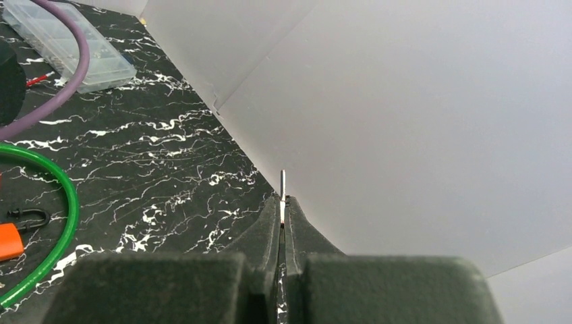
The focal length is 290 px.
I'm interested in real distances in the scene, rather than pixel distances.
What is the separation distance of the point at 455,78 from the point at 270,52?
17.67 inches

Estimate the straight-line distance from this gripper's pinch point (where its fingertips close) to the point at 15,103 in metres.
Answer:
0.255

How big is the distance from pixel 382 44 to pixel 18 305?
761mm

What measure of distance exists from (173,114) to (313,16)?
0.421m

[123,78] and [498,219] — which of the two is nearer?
[123,78]

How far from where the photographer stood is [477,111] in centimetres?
63.1

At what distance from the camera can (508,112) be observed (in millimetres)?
611

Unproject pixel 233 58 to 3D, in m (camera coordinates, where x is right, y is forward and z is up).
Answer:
(-0.148, 0.818, 0.299)

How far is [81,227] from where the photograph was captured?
424 mm

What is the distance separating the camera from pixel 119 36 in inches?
29.92

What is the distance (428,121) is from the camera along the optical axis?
26.54 inches

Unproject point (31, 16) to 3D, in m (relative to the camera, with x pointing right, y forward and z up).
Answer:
(-0.482, 0.548, 0.280)

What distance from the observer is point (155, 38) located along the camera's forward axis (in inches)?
35.25

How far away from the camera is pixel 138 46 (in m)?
0.794

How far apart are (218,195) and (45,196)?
0.317 m

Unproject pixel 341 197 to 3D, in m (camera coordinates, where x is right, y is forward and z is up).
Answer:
(0.151, 0.803, -0.089)

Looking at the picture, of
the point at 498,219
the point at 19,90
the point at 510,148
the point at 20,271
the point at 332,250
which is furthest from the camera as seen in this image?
the point at 498,219

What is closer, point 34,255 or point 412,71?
point 34,255

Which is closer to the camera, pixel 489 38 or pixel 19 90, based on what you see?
pixel 19 90

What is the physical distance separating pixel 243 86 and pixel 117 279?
0.837m

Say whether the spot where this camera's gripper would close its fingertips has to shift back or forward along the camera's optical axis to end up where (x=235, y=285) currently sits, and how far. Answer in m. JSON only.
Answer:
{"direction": "back", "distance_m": 0.114}

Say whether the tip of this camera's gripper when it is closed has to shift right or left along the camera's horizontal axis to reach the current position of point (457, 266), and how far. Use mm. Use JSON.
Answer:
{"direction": "right", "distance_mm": 27}

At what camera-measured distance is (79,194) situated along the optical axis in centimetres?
44.9

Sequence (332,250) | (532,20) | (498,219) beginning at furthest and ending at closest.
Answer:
(498,219)
(532,20)
(332,250)

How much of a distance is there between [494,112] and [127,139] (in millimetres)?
767

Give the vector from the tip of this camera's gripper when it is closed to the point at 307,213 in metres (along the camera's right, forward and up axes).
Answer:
(0.070, 0.705, -0.124)

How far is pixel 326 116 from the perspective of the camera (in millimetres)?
761
